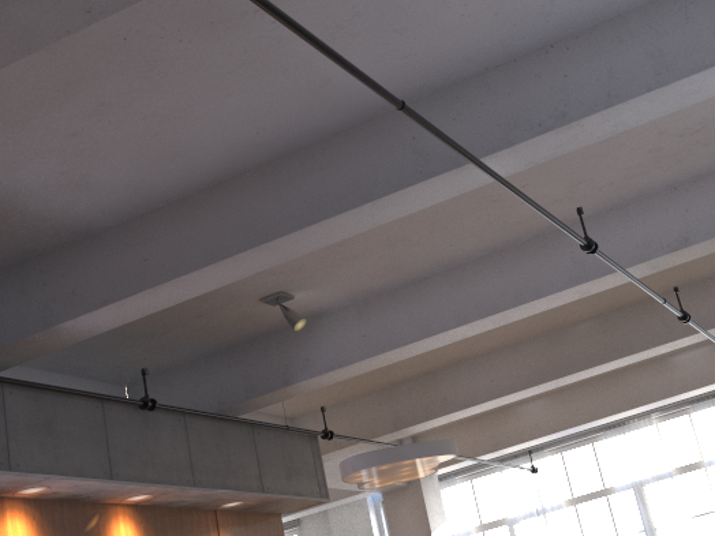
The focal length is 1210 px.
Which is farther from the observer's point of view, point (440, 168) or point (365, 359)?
point (365, 359)

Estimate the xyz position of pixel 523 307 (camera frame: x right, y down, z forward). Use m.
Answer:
(1.32, 0.31, 9.55)

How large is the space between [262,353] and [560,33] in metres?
4.87

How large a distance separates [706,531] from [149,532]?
9.62 m

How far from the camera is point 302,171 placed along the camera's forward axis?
717cm

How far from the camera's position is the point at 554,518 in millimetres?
17614

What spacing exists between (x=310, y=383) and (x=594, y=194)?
9.93ft

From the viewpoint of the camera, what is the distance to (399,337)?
9923mm

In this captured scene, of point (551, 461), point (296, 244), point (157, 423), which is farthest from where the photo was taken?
point (551, 461)

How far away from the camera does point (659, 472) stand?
56.1 ft

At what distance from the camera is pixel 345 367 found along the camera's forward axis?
1013 centimetres

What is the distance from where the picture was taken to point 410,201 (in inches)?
276

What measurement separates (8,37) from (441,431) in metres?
11.8

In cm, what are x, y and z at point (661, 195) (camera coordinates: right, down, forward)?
(233, -55, 912)

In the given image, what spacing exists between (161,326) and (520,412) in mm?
6800

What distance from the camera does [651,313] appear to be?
11.9 m

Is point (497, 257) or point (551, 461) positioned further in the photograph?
point (551, 461)

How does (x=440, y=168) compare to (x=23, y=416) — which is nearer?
(x=440, y=168)

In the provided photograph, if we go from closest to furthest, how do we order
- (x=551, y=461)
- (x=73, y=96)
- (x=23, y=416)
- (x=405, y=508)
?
(x=73, y=96)
(x=23, y=416)
(x=405, y=508)
(x=551, y=461)

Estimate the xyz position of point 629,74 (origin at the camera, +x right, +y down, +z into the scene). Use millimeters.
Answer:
(1450, -1033, 6320)

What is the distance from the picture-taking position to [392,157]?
22.6 ft

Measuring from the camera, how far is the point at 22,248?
308 inches

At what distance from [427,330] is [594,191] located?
6.10 feet
